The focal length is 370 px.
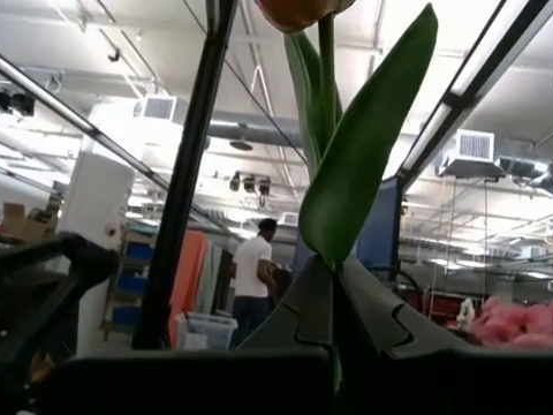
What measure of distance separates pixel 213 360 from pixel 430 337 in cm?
4.0

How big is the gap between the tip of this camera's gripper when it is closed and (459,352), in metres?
0.07

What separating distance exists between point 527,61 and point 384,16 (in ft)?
3.78

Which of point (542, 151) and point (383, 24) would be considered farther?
point (542, 151)

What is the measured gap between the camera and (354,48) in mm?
3108

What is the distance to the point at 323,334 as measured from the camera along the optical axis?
0.204ft

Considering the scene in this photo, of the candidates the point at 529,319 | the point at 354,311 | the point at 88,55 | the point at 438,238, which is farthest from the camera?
the point at 438,238

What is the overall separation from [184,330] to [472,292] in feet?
15.46

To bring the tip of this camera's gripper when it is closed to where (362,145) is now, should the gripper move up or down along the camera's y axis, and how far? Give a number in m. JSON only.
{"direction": "up", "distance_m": 0.035}

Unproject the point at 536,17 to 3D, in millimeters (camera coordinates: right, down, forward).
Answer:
(1108, -809, 1520)

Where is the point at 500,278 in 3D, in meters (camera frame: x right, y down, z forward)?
(2.960, 0.935, 4.736)

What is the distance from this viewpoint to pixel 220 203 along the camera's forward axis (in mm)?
4974

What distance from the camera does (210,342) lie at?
1117 millimetres

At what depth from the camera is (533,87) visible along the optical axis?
2.95 meters

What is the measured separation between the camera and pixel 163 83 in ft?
12.43

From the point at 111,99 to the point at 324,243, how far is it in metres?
4.63

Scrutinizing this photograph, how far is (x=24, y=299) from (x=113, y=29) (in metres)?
2.69

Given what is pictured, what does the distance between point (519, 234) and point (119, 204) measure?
5040 mm

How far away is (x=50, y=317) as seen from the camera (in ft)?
2.25

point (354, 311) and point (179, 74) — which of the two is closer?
point (354, 311)

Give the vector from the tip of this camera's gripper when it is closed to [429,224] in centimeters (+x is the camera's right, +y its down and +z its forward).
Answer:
(204.5, 20.6, 480.3)

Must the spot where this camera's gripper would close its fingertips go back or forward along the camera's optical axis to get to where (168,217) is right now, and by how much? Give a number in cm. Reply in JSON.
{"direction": "forward", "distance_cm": 53.3}

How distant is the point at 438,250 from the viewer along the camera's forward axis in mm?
4888

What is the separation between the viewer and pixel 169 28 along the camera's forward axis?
3060 millimetres

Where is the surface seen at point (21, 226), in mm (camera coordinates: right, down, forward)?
(-2452, 183, 3673)

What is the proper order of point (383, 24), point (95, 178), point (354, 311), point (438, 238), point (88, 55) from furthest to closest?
point (438, 238), point (95, 178), point (88, 55), point (383, 24), point (354, 311)

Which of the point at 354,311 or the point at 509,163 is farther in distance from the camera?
the point at 509,163
